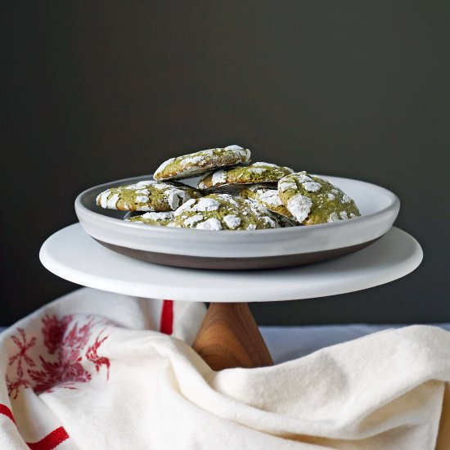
does the camera sit more than 110 cm from the gray ceramic plate @ 242,241
No.
camera-to-pixel 231,349 minus camera-to-white cake stand @ 229,285?
About 15.7 cm.
how much further back is pixel 87,308 compared to pixel 236,164
About 21.5 cm.
Distance, the cookie with white sugar dusting @ 225,214 to pixel 162,344?
About 13.9 cm.
Check: the stack of green cookies @ 229,195 nearer than 30 cm to camera?
No.
Compute the depth of the cookie with white sugar dusting @ 225,214 in camera coordinates.
About 71.9 cm.
So how far away from us is pixel 162,344 in this picture?
About 79.7 cm.
Report the point-to-point distance between the gray ceramic plate @ 242,241 and the stack of green cookies @ 229,195.
About 9.5 cm.
